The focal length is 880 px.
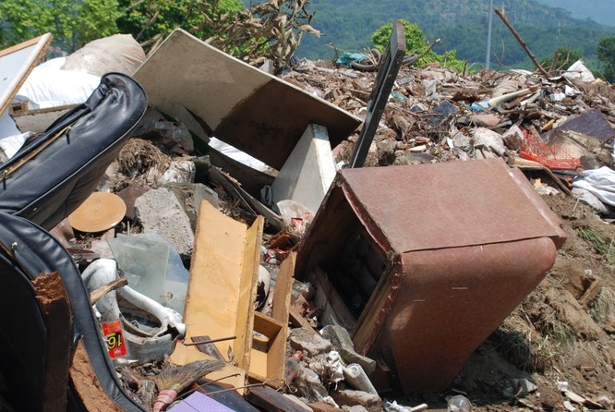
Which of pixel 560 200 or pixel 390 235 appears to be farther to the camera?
pixel 560 200

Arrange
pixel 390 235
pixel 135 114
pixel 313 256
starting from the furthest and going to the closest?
pixel 313 256, pixel 390 235, pixel 135 114

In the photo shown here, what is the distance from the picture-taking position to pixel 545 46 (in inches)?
2974

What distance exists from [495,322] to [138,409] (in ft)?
9.96

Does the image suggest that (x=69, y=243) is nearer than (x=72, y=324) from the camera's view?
No

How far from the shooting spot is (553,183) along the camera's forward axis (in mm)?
8531

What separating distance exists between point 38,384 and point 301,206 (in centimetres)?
417

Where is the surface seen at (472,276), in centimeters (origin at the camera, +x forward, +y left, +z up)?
(515, -95, -41)

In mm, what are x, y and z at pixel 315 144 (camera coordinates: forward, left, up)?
(7309, -64, 513)

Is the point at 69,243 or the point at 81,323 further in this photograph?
the point at 69,243

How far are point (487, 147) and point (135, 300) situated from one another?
5288 millimetres

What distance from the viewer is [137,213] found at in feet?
19.8

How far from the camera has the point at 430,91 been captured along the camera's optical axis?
37.3ft

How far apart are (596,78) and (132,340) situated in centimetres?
940

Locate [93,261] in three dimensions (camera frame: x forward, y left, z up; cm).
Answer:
(469, 115, -30)

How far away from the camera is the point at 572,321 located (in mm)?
6338

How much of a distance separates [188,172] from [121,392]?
4085 millimetres

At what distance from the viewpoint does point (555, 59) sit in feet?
40.2

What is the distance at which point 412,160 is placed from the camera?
8550 millimetres

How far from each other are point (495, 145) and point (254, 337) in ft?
15.4

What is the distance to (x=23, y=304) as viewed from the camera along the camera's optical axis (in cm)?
286

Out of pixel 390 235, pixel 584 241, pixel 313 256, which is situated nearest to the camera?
pixel 390 235

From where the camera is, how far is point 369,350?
5.36 m
